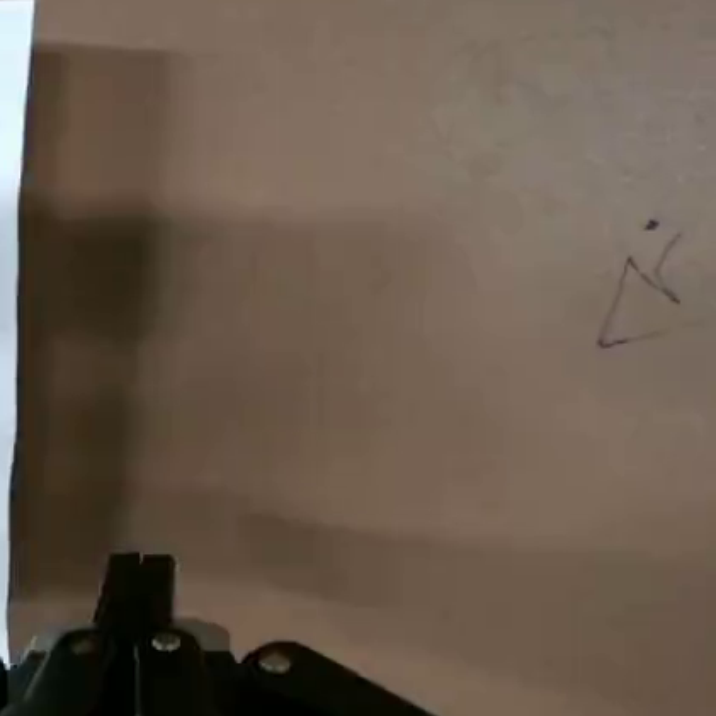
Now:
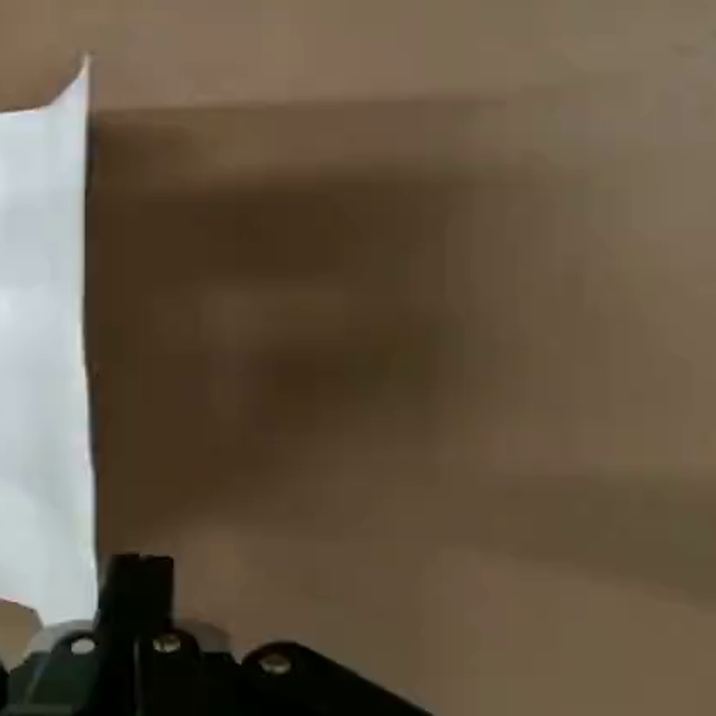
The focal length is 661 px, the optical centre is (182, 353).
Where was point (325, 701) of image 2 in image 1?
on the gripper
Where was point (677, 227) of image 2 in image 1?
[310, 231]
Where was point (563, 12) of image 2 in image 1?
[231, 15]
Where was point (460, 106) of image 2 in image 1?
[140, 88]
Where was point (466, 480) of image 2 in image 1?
[126, 464]
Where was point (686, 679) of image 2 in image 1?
hidden
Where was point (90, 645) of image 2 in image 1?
on the gripper
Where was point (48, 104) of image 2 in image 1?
out of view
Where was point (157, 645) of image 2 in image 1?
on the gripper
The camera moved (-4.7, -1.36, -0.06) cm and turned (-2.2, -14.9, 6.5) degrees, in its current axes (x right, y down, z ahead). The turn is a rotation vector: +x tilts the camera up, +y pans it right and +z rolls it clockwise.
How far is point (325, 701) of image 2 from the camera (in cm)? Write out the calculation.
In image 1: it moves with the camera, so can't triangulate
Depth ~ 9.2 cm
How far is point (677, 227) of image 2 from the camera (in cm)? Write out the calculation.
In image 1: (310, 231)
Lens distortion: small
Without the rotation = (310, 231) rotated by (2.2, 14.9, -6.5) degrees = (486, 167)
Disparity in x = 486 - 677 = -191 px
Pixels from centre = 486 - 182 = 304 px
Depth = (focal length * move right - pixels from centre * move ahead) / disparity = (661 * (-4.7) - 304 * (-0.06)) / (-191) = (-3106.7 - (-18.24)) / (-191) = -3088.46 / (-191) = 16.2 cm
